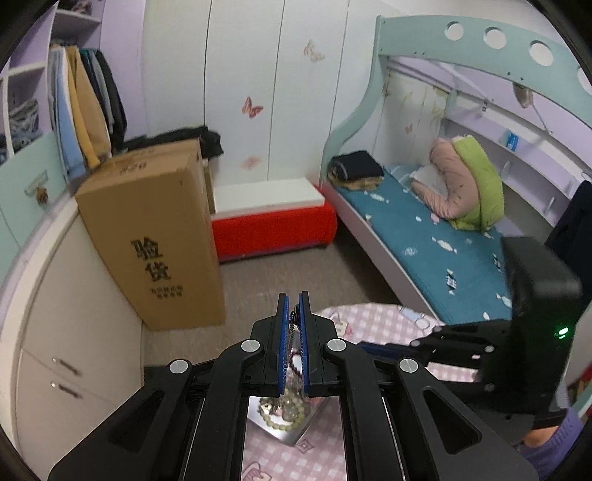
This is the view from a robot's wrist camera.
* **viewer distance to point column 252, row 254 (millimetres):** 1395
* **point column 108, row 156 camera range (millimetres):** 719
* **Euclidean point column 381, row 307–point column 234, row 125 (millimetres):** 1226
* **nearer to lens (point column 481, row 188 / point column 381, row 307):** point column 381, row 307
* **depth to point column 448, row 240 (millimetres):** 1094
